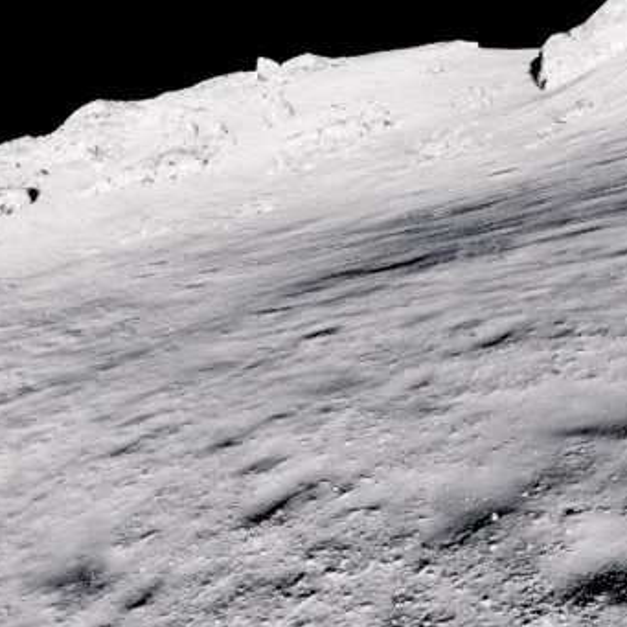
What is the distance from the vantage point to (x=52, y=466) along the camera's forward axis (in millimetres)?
9754

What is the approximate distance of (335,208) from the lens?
35621 mm

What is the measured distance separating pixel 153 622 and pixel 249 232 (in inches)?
1222

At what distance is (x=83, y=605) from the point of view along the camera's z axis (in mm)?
5714

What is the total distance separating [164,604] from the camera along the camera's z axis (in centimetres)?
527

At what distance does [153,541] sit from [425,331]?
5.36 metres

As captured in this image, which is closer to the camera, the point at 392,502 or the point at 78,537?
the point at 392,502

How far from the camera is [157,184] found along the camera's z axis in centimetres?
5010

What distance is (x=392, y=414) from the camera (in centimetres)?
717

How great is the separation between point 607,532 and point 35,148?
69.1 metres

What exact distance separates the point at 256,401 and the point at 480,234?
1048cm

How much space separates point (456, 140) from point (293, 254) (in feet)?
72.9

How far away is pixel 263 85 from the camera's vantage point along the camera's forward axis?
207 feet

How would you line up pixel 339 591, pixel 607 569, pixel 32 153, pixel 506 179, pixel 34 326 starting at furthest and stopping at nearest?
pixel 32 153 > pixel 506 179 > pixel 34 326 > pixel 339 591 > pixel 607 569

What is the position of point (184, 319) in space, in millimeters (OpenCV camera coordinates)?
(-3852, 149, 17293)

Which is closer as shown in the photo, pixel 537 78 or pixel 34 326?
pixel 34 326

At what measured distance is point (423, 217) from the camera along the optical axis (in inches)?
986

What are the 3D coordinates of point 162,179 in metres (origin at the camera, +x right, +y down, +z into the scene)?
(-13.11, -11.63, 50.08)

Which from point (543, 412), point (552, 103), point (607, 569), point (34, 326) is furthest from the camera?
point (552, 103)

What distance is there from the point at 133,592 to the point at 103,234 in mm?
40577

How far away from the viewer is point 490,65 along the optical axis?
5664 cm

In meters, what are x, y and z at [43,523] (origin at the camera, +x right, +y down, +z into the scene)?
(-3.69, 2.85, 7.88)

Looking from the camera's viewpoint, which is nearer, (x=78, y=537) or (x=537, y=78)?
(x=78, y=537)
